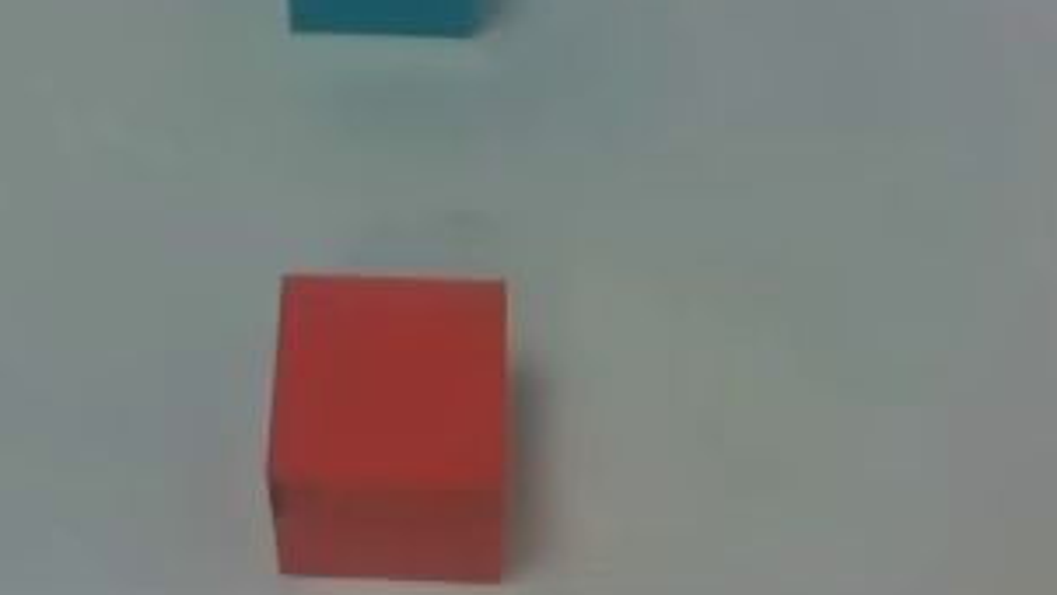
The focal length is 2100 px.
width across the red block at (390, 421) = 4.0 centimeters
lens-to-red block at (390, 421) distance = 35.7 centimeters
